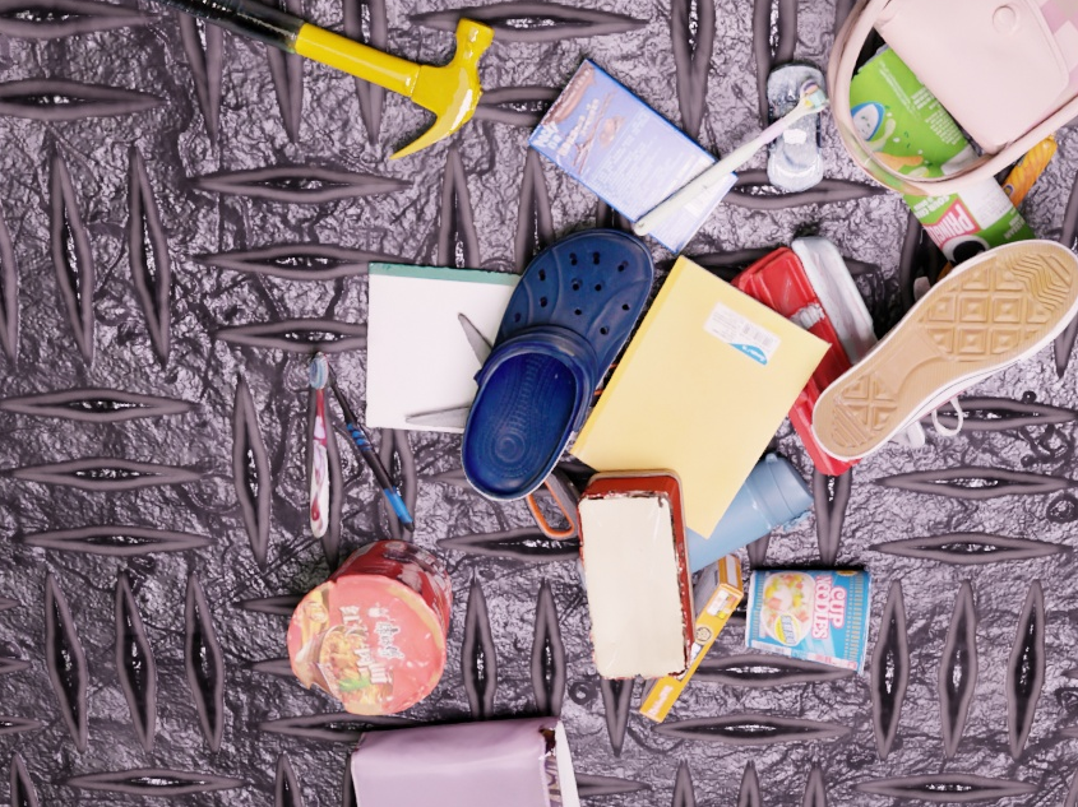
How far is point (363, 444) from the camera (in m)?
1.052
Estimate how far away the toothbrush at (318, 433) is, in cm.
104.8
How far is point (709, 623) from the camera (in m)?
1.073
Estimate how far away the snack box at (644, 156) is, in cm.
97.4
